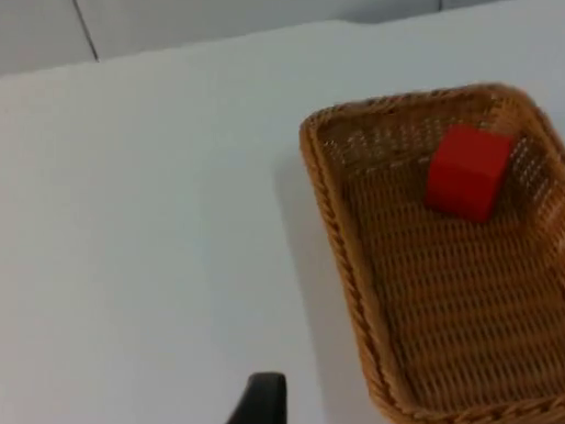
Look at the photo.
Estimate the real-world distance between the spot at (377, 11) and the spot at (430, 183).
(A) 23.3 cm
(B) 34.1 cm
B

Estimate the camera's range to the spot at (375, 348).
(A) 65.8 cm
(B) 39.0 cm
B

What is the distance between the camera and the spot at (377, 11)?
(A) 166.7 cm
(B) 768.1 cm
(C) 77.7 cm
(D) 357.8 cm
C

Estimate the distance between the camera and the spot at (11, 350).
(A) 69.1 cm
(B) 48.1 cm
B

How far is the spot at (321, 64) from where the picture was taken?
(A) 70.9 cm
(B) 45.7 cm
A

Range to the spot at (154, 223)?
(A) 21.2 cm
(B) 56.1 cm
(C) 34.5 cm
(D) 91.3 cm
B

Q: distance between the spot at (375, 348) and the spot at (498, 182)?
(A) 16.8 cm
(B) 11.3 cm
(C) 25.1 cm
A

